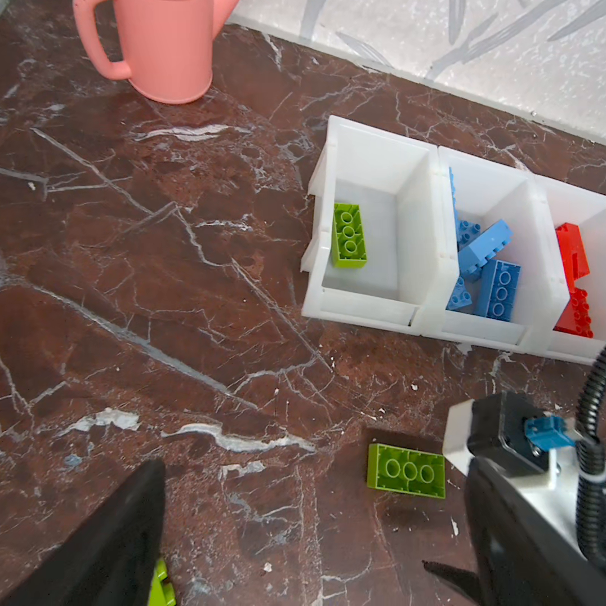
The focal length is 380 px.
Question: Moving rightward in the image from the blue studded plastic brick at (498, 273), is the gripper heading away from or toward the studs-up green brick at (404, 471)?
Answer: away from

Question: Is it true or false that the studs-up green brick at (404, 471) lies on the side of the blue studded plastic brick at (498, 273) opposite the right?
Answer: true

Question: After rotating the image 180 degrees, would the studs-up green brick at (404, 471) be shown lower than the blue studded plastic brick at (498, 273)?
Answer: no

